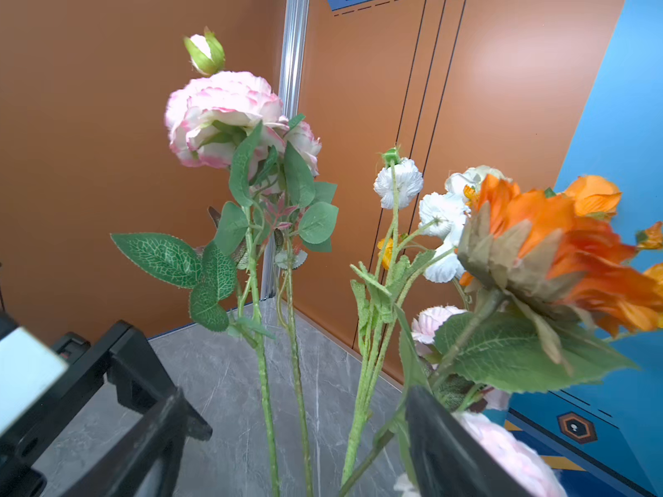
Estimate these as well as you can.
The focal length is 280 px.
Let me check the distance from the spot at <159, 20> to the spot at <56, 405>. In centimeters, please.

64.7 cm.

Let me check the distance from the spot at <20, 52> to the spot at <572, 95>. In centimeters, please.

84.3 cm.

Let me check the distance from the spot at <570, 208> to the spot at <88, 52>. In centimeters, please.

68.0 cm.

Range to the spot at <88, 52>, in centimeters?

43.1 cm.

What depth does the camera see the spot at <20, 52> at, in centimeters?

37.0 cm.

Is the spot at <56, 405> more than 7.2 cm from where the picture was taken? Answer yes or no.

Yes.

